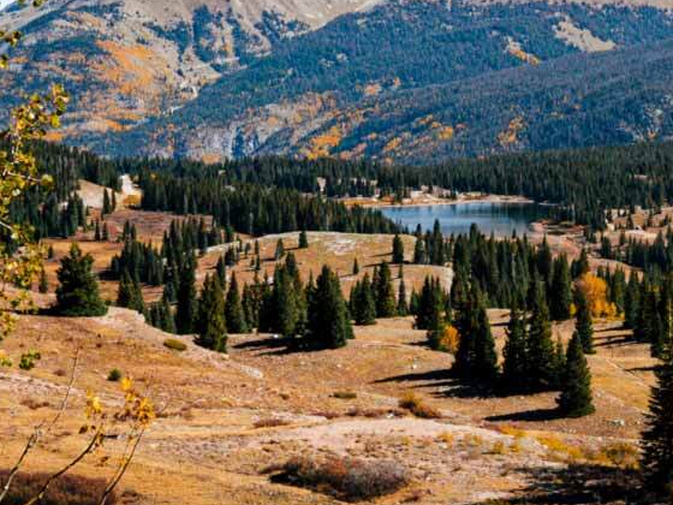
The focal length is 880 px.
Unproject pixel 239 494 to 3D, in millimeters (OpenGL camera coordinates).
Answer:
(-4711, -12639, -50044)

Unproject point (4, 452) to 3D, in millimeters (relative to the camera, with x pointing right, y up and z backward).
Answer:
(-16759, -10074, -50571)

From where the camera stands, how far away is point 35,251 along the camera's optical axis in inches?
380

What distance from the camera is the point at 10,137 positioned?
9178mm

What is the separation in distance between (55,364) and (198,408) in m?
11.2

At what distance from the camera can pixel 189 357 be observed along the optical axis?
79672mm

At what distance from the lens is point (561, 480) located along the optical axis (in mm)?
52465

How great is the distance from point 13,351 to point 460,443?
35.8 meters

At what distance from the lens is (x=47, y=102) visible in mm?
9099

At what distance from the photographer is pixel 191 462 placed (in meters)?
56.2

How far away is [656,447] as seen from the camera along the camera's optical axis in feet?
163

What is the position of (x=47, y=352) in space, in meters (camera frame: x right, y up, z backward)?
(-20.98, -7.09, -71.42)

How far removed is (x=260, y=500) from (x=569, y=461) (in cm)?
2090

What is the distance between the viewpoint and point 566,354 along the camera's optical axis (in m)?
76.9

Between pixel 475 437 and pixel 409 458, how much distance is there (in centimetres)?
772

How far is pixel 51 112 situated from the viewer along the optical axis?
9194 mm
